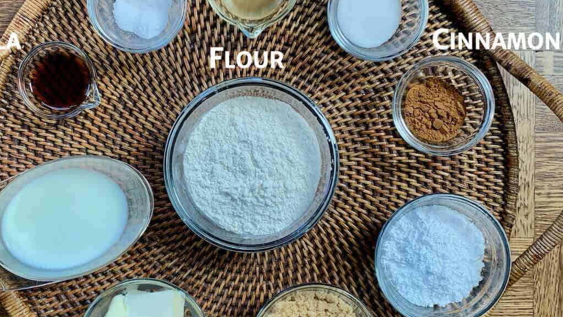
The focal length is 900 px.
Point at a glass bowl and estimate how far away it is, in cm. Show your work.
Pixel: (182, 141)
Edges: (171, 201), (328, 123)
Size in the image = √((328 − 171)² + (201 − 123)²) = 175 px
True size ≈ 14.3 cm
Distance = focal length × true size ÷ size in the image = 900 × 14.3 ÷ 175 = 73.5 cm
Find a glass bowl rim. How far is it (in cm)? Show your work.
Pixel: (194, 107)
Edges: (167, 137), (334, 191)
Size in the image = √((334 − 167)² + (191 − 137)²) = 176 px
True size ≈ 14.3 cm
Distance = focal length × true size ÷ size in the image = 900 × 14.3 ÷ 176 = 73.1 cm
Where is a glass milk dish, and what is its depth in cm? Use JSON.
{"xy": [15, 246], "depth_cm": 71.8}
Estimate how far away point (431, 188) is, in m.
0.757
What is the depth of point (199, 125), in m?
0.738
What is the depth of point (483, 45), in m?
0.752
